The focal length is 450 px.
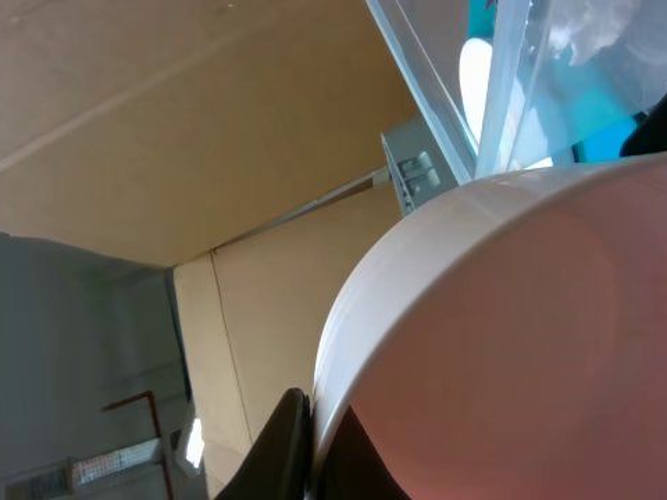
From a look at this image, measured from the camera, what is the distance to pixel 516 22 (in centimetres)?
17.3

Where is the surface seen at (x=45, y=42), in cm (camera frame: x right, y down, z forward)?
(-31.9, -23.0, 47.8)

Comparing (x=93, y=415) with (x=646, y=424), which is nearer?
(x=646, y=424)

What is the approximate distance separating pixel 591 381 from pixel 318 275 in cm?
100.2

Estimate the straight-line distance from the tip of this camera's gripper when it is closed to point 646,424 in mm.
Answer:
104

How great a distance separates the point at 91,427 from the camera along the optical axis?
2326 mm

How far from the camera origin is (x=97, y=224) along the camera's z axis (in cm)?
83.2

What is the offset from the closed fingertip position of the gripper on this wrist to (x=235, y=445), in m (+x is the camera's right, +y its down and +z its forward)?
(-0.223, 0.419, 0.940)

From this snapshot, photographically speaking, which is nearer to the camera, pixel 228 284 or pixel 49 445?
pixel 228 284

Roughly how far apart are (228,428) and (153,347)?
1657 millimetres

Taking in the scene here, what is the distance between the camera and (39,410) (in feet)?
7.20

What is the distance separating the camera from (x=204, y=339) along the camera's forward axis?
1.09m

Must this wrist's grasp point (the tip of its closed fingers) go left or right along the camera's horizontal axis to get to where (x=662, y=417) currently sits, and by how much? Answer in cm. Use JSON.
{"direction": "right", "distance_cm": 9.9}

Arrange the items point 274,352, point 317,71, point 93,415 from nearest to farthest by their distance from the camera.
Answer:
point 317,71, point 274,352, point 93,415

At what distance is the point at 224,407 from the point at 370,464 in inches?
42.67

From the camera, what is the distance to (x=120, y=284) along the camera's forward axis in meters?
2.58

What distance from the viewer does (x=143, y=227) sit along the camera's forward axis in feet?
2.95

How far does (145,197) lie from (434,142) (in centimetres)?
51.8

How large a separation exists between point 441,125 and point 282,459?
0.737 ft

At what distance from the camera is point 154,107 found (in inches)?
24.63

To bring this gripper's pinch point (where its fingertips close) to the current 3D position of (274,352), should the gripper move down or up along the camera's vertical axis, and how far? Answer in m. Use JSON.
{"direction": "down", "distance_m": 0.212}

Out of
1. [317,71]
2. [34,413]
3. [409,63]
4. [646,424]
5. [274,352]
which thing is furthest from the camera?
[34,413]

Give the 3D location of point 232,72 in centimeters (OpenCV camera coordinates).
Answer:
(-14.1, -24.8, 62.2)

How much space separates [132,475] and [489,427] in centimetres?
252.4

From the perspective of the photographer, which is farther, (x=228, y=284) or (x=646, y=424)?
(x=228, y=284)

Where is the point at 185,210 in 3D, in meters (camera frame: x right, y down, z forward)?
(-0.302, -0.081, 0.907)

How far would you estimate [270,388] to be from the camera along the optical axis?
1.07m
